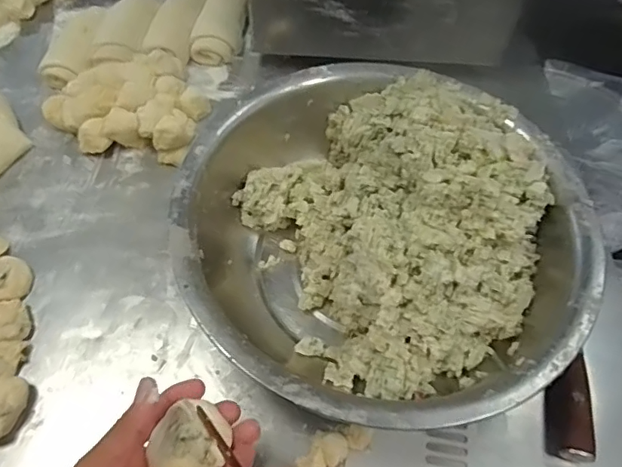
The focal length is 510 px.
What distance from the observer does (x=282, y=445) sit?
1.596 feet

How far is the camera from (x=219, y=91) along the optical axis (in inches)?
28.70

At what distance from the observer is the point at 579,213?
49.3cm

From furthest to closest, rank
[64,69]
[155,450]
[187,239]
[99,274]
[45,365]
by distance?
1. [64,69]
2. [99,274]
3. [45,365]
4. [187,239]
5. [155,450]

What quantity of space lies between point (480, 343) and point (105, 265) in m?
0.403

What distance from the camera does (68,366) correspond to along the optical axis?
51.1cm

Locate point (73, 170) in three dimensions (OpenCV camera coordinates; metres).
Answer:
(-0.301, -0.081, 0.634)

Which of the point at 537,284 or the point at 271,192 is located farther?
the point at 271,192

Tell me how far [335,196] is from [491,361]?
22.4 cm

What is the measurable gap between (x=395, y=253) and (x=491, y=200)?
108mm

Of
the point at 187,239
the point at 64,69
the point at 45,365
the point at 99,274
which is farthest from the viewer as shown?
the point at 64,69

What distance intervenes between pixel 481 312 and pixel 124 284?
371mm

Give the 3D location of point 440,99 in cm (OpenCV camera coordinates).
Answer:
(13.7, -14.2, 54.1)

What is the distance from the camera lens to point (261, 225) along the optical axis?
588 mm

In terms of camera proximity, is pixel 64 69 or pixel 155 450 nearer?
pixel 155 450

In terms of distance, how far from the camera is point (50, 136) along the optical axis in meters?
0.659

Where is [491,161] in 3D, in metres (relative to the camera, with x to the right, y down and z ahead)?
(0.183, -0.073, 0.524)

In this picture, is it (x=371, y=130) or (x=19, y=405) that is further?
(x=371, y=130)

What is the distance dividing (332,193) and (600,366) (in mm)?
724

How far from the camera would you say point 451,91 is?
0.568 metres

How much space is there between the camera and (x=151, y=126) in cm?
62.6

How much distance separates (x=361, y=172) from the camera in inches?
21.56
